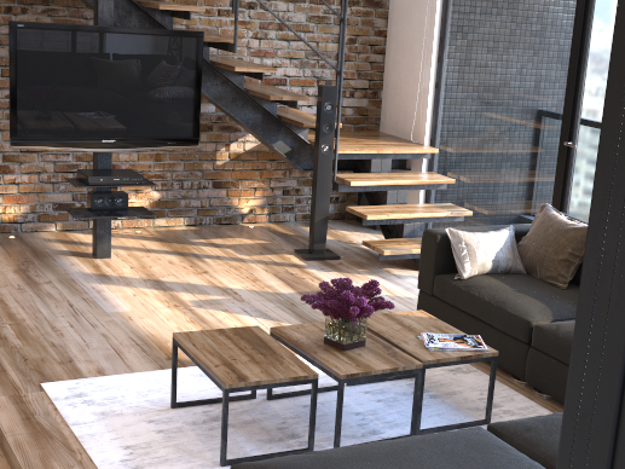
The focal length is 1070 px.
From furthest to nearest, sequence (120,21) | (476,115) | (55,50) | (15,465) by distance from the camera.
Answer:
1. (476,115)
2. (120,21)
3. (55,50)
4. (15,465)

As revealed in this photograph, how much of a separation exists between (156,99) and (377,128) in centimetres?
241

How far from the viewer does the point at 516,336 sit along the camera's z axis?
532cm

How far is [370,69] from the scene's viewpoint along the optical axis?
28.6 ft

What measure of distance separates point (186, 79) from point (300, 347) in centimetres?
296

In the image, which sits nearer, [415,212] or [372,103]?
[415,212]

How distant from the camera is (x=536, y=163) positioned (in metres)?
7.17

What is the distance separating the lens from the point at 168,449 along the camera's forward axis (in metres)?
4.36

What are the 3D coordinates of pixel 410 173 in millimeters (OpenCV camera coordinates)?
(738, -458, 8062)

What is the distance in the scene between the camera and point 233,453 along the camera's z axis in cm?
434

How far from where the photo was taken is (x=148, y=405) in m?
4.80

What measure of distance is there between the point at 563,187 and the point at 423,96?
174 cm

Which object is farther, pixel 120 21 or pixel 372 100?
pixel 372 100

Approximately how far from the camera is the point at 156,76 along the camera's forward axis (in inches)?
275

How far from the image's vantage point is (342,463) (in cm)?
344

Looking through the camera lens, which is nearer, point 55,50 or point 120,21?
point 55,50

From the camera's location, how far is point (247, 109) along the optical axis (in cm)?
783

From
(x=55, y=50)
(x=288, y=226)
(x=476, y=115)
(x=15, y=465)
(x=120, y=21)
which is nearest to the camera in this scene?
(x=15, y=465)

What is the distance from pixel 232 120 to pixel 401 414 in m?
3.97

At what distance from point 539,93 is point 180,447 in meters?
3.86

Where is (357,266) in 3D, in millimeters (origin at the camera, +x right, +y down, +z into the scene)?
(313, 224, 7459)

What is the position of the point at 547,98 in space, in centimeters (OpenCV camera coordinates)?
(155, -90, 704)

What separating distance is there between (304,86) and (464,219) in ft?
5.52
